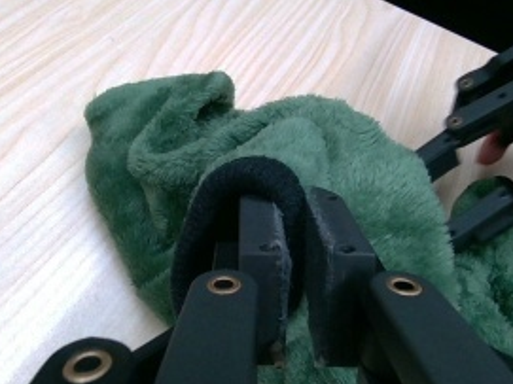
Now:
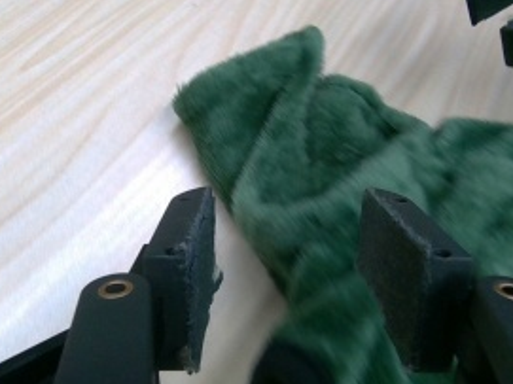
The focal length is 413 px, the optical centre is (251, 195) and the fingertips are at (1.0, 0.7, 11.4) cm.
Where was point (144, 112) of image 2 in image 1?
[60, 132]
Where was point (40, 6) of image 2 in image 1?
out of view
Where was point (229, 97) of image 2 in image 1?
[133, 100]
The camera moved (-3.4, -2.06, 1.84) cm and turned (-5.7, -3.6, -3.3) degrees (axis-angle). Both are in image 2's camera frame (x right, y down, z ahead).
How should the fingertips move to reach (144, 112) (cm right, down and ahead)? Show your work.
Same point in image 1: (60, 132)
Lens distortion: small
Without the rotation = (60, 132) rotated by (5.7, 3.6, 3.3) degrees = (92, 81)
Disparity in x = 92 − 144 = -52 px
Pixels from centre = 92 − 251 = -159 px
Depth = (focal length × move right − pixels from centre × move ahead) / disparity = (413 × (-3.4) − (-159) × 1.84) / (-52) = (-1404.2 − (-292.56)) / (-52) = -1111.64 / (-52) = 21.4 cm
Right of the camera = (x − centre x) × depth / focal length = (144 − 251) × 21.4 / 413 = -5.5 cm
Down from the camera = (y − centre y) × depth / focal length = (112 − 195) × 21.4 / 413 = -4.3 cm
Offset = (right, down, depth) − fingertips = (-5.5, -4.3, 21.4) − (1.0, 0.7, 11.4) = (-6.5, -5.0, 10.0) cm
Between the fingers? no
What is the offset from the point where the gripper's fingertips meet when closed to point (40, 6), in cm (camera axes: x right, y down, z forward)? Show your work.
Same point in image 1: out of view, so can't triangulate
Depth by eye ≈ 23.0 cm
Right of the camera ≈ -11.9 cm
Down from the camera ≈ -10.6 cm
Offset = (right, down, depth) − fingertips = (-11.9, -10.6, 23.0) − (1.0, 0.7, 11.4) = (-12.9, -11.3, 11.6) cm
Between the fingers? no
